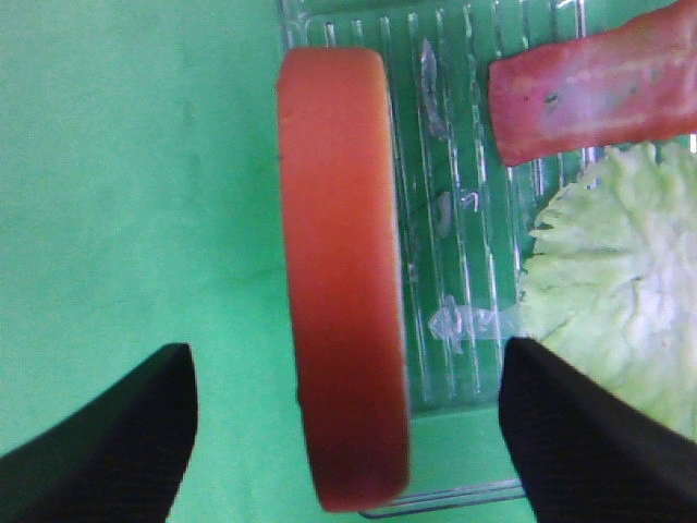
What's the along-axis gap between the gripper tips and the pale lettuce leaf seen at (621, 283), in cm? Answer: 8.9 cm
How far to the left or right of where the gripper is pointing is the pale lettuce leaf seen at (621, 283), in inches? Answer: Right 4.3 in
